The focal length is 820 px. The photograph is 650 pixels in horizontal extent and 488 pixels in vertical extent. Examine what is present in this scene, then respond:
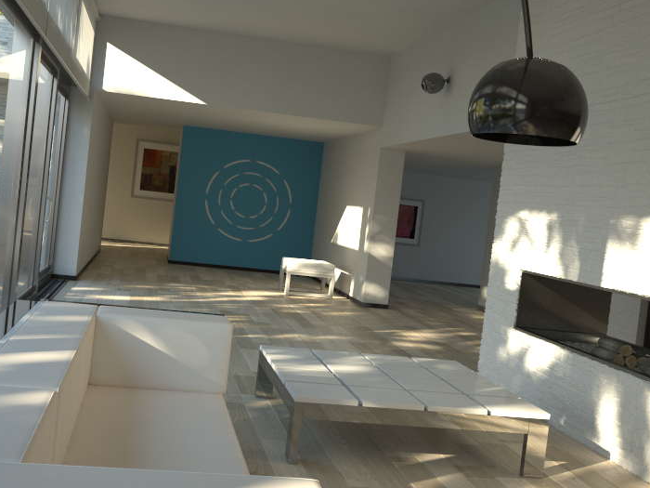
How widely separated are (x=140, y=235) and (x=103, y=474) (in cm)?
1557

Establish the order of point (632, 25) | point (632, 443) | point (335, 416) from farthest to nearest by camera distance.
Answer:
point (632, 25) > point (632, 443) > point (335, 416)

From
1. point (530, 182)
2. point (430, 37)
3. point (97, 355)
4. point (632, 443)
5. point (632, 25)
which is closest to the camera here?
point (97, 355)

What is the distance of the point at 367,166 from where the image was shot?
415 inches

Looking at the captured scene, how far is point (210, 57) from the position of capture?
952 cm

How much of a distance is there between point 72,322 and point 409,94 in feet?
22.2

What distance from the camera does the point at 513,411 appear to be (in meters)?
3.89

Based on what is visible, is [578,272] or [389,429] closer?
[389,429]

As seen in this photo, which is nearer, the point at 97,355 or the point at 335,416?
the point at 97,355

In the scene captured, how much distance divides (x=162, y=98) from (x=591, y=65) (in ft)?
18.6

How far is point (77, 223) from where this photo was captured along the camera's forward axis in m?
9.33

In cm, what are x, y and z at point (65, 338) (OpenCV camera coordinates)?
(-82, 30, 256)

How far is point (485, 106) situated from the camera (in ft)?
6.40

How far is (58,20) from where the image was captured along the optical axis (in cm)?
603

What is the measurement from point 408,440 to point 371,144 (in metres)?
6.52

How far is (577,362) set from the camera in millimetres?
4828

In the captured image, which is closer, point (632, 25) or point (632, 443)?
point (632, 443)

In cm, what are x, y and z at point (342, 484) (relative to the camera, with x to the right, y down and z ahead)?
(7, 101, 349)

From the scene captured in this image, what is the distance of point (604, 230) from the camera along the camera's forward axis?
4.69m

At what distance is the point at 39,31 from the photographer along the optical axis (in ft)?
17.0

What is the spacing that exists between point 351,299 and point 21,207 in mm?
5733

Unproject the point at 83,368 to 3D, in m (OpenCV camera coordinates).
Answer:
(-0.79, 0.41, 2.67)

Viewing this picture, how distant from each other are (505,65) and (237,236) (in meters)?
11.4
